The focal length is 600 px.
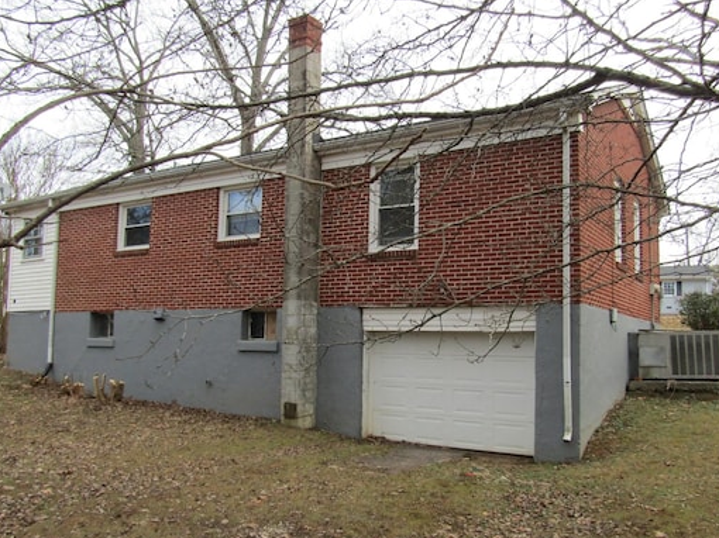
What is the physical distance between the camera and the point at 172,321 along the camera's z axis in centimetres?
1252

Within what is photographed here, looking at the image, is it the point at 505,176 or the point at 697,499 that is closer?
the point at 697,499

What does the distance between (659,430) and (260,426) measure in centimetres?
658

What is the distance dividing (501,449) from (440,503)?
8.73 feet

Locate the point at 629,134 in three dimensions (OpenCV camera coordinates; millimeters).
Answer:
(5896, -2936, 12969)

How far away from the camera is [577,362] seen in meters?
8.31

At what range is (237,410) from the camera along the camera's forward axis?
1136cm

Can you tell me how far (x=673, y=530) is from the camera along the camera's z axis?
565 centimetres

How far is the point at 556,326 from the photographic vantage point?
8.52 m

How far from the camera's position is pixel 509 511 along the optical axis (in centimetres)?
648

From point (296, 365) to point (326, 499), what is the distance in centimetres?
371

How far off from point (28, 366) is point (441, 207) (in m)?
12.0

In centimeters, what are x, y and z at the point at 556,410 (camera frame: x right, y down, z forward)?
(281, 202, 839)

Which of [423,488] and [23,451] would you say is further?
[23,451]

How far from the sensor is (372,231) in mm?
10217

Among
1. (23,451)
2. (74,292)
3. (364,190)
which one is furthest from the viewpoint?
(74,292)

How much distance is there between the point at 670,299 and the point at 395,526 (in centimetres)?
3873

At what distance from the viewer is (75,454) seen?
869 cm

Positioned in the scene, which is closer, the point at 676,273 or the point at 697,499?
the point at 697,499

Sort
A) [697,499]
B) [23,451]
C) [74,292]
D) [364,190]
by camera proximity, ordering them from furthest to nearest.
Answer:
[74,292], [364,190], [23,451], [697,499]

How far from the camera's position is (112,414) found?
11.6 metres

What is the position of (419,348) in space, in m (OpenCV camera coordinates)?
(1.00, 1.33, 9.89)

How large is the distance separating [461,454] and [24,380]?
11.0m
